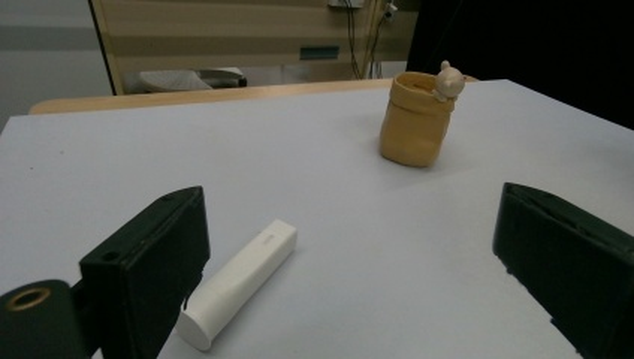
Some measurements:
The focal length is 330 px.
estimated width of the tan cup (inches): 2.4
